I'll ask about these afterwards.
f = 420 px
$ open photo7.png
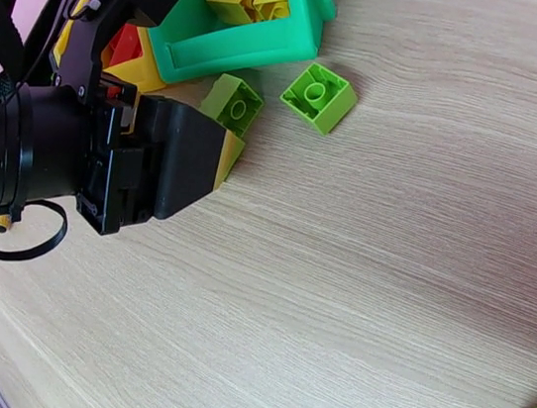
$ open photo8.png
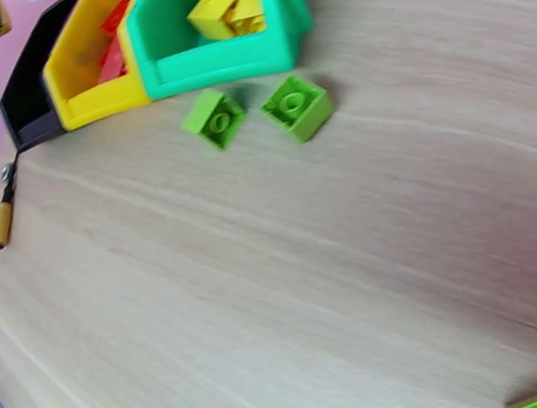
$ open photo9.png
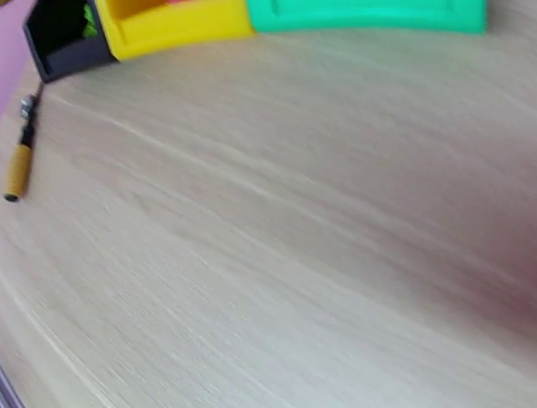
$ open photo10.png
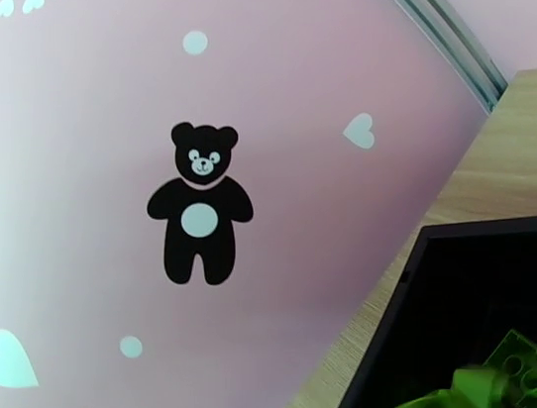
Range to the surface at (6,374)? 33.2 cm
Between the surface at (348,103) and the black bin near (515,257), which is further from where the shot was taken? the surface at (348,103)
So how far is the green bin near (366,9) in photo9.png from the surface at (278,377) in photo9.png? 18.4 cm
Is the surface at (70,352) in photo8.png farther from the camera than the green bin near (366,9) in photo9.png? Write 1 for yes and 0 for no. 1
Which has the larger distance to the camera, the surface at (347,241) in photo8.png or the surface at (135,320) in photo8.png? the surface at (135,320) in photo8.png
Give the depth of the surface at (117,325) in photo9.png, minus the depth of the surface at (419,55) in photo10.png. -15.1 cm
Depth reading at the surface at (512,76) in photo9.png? 17.2 cm
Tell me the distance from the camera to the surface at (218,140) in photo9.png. 24.5 cm
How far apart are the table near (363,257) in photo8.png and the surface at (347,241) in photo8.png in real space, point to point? 1.4 cm
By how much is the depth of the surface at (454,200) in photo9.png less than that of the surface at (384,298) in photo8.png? 3.3 cm
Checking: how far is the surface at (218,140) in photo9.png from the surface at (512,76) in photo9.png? 16.7 cm
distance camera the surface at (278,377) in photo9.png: 19.5 cm
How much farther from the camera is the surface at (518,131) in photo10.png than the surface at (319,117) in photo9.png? 10.7 cm
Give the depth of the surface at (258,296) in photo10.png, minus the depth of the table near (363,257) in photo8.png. 17.2 cm
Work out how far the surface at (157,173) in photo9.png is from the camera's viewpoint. 26.5 cm
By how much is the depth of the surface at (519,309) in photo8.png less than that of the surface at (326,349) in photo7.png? 3.9 cm
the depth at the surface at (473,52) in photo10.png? 39.8 cm
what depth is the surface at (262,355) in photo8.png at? 22.9 cm
